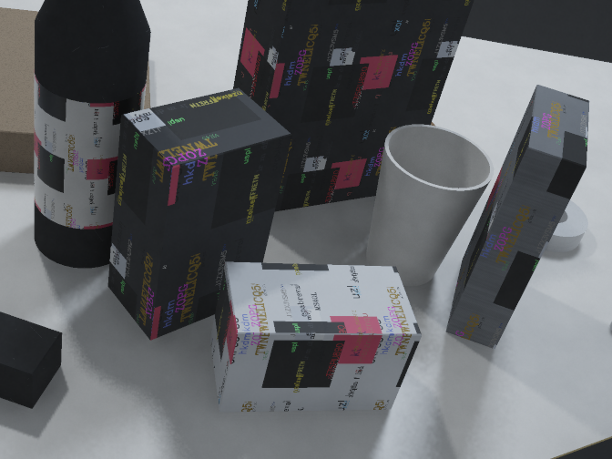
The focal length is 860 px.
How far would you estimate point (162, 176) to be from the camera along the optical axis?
53.2 cm

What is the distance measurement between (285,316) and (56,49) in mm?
225

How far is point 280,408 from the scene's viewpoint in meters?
0.589

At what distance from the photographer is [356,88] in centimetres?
70.7

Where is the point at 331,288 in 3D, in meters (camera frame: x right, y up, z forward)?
(0.017, -0.040, 0.580)

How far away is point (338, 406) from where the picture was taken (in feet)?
1.965

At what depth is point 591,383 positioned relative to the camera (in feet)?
2.214

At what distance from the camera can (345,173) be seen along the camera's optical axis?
769 mm

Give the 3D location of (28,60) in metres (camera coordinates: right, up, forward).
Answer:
(-0.257, 0.157, 0.790)

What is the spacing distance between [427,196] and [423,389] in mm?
143

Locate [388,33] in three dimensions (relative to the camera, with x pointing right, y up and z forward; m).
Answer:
(0.065, 0.156, 0.683)

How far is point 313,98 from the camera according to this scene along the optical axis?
2.272ft

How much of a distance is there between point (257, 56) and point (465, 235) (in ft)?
0.850

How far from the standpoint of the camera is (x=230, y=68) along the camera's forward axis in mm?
938

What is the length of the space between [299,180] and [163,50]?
289mm

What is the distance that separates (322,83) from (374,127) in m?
0.081

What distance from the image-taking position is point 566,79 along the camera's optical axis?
3.558 ft

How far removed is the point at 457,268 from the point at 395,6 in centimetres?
23.1
